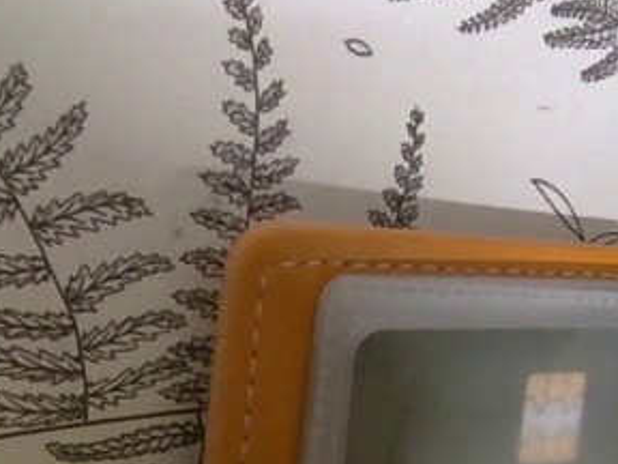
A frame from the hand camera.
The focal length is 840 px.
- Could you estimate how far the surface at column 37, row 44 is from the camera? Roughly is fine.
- The surface at column 37, row 44 sits about 3 inches away.
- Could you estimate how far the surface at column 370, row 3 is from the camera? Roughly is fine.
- The surface at column 370, row 3 sits about 4 inches away.
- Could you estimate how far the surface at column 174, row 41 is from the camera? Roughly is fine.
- The surface at column 174, row 41 sits about 3 inches away.
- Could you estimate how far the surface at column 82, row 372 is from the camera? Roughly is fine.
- The surface at column 82, row 372 sits about 3 inches away.
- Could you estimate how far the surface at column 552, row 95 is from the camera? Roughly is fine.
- The surface at column 552, row 95 sits about 4 inches away.
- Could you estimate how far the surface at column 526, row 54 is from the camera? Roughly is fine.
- The surface at column 526, row 54 sits about 4 inches away.
